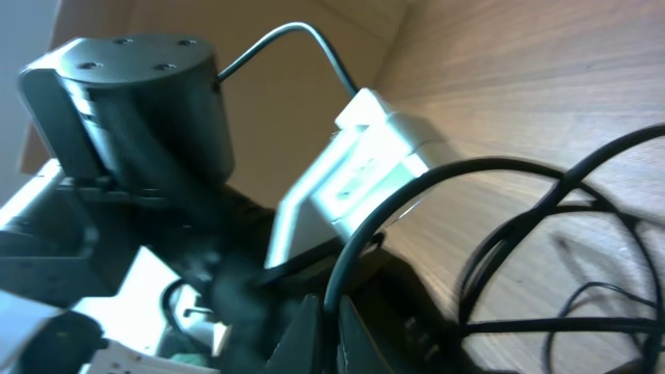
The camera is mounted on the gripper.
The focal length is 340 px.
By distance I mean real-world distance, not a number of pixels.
Operator: Give an estimate of the distance between pixel (x=426, y=86) and pixel (x=189, y=145).
Robot: 591 mm.
Operator: Could you check which is nearer to the camera, pixel (x=184, y=172) or pixel (x=396, y=238)?
Robot: Pixel (x=184, y=172).
Operator: How far is pixel (x=579, y=88) to pixel (x=396, y=238)?
Robot: 322 mm.
Operator: Assess if pixel (x=579, y=88) is at a larger distance from the camera than pixel (x=426, y=86). (Y/N)
Robot: N.
Operator: Which is the far one, pixel (x=389, y=160) or pixel (x=189, y=145)?
Robot: Pixel (x=189, y=145).
Operator: Say the depth of pixel (x=630, y=269).
Robot: 256 mm.
Operator: Can you measure pixel (x=389, y=160) to pixel (x=630, y=269)?
Robot: 274 mm.
